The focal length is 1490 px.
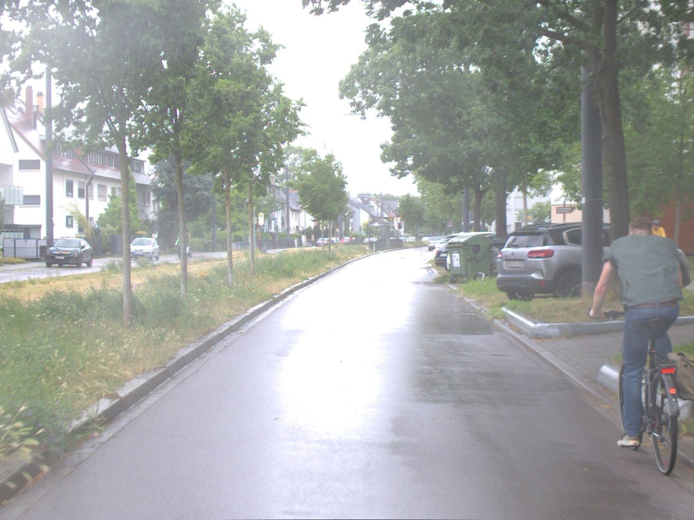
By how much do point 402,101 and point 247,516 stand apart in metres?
37.3

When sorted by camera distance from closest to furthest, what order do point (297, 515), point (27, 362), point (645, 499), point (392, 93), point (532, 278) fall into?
point (297, 515), point (645, 499), point (27, 362), point (532, 278), point (392, 93)

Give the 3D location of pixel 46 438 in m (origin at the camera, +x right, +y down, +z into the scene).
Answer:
(-1.99, 1.18, 9.85)

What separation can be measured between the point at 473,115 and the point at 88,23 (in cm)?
2912

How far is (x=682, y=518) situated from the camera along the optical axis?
851cm

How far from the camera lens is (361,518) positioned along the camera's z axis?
8.12 m

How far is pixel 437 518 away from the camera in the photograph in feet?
26.7

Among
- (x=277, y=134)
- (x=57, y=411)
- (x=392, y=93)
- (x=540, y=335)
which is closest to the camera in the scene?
(x=57, y=411)

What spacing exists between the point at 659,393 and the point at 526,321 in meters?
14.9

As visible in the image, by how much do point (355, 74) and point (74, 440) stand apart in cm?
3875

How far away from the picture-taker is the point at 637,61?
2376 cm

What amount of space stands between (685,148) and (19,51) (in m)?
33.3

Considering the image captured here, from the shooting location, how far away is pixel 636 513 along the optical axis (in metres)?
9.66

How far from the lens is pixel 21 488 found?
27.3ft

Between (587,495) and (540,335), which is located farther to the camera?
(540,335)

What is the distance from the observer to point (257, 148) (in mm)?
33270

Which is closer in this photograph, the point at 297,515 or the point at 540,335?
the point at 297,515

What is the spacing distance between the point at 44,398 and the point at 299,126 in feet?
96.0

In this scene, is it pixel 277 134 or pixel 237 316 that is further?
pixel 277 134

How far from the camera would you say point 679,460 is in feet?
32.1

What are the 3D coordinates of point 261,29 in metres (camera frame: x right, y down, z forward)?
(-2.28, -6.11, 39.52)

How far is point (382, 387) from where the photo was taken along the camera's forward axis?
1477 centimetres

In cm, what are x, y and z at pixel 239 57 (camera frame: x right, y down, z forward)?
(-237, -444, 3277)
